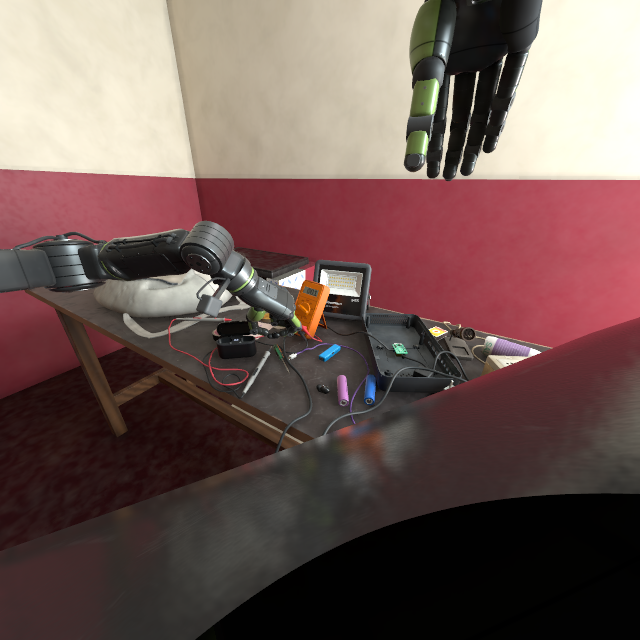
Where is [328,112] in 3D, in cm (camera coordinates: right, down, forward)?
(4.7, -114.6, 146.8)

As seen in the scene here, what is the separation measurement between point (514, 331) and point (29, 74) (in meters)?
2.77

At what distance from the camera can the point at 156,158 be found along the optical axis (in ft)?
6.18

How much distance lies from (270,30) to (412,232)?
1359 millimetres

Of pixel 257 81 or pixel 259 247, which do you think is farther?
pixel 259 247

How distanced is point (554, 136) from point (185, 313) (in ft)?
5.07

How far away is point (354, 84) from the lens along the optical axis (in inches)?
53.39

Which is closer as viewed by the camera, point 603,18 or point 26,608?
point 26,608

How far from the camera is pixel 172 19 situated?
1.74 meters

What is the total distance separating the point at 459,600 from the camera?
41 millimetres

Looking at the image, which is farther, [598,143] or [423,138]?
[598,143]

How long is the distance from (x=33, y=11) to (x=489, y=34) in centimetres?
224.6

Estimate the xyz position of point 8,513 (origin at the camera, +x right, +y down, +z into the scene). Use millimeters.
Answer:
(-1148, 713, 979)

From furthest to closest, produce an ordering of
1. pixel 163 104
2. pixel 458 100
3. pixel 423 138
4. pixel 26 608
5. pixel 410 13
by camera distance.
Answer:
pixel 163 104, pixel 410 13, pixel 458 100, pixel 423 138, pixel 26 608

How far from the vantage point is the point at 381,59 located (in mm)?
1263

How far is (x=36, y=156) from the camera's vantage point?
139.8 cm

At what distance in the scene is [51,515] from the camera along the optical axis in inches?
38.44

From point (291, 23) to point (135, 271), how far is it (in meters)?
1.76

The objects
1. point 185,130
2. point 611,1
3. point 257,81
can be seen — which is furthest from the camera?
point 185,130

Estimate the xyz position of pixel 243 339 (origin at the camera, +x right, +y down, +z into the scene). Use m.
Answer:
(-0.169, 0.043, 0.588)

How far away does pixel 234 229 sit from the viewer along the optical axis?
213.5cm

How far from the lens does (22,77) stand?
51.07 inches

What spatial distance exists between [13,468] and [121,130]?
190.8cm
